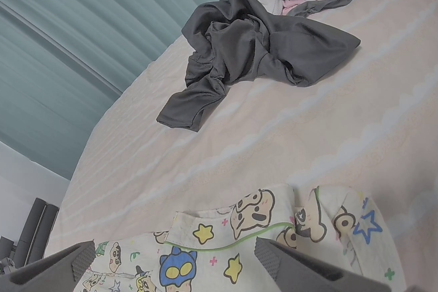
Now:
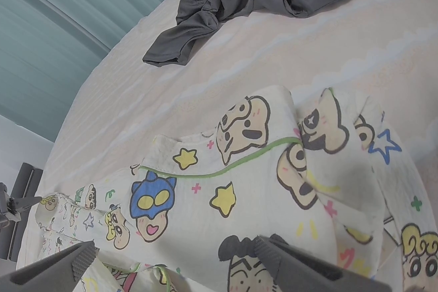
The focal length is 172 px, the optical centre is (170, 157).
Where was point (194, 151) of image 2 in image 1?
[210, 227]
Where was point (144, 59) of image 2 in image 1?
[158, 120]
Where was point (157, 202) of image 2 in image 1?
[182, 273]
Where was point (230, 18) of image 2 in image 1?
[236, 82]
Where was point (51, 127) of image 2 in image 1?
[65, 164]
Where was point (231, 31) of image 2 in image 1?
[237, 100]
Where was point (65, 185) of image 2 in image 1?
[85, 233]
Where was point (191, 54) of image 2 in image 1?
[202, 121]
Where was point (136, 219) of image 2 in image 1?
[165, 287]
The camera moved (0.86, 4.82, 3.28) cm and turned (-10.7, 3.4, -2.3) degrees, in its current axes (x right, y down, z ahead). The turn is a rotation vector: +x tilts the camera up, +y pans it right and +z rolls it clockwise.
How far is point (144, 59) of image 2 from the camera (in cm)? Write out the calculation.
In image 1: (158, 120)
Lens distortion: too large to triangulate
Depth by eye: about 32.2 cm
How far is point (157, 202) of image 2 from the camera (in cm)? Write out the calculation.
In image 1: (182, 273)
Lens distortion: too large to triangulate
Depth by eye: about 13.7 cm
